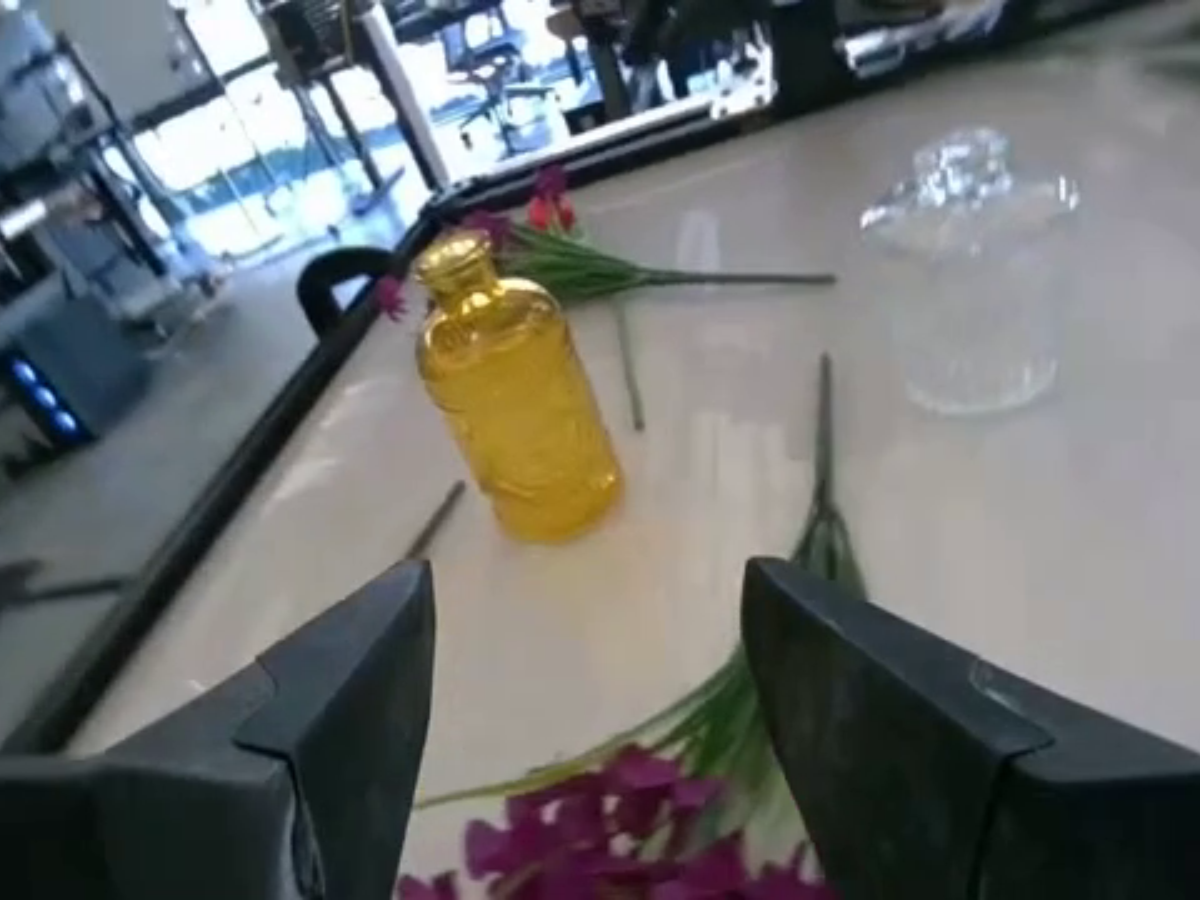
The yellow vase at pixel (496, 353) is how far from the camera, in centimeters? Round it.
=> approximately 32 cm
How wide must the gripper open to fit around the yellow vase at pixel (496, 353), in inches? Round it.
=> approximately 2 in
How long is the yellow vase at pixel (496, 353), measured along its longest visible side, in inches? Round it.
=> approximately 5 in
